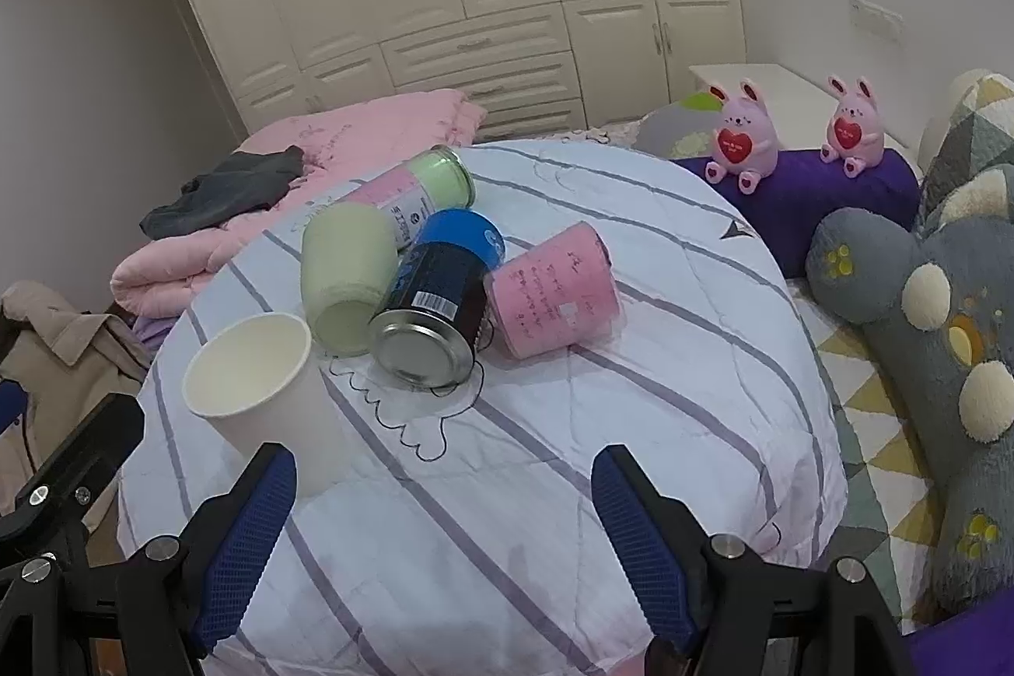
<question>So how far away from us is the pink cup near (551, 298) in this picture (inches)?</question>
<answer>9.9 inches</answer>
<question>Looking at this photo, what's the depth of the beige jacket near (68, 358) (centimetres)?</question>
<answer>72.5 centimetres</answer>
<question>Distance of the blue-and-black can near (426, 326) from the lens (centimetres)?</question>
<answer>25.9 centimetres</answer>
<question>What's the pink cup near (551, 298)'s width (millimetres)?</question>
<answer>69 millimetres</answer>
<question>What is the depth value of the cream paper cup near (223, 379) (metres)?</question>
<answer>0.243 metres</answer>
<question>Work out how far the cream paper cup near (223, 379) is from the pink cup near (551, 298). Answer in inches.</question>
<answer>7.2 inches</answer>
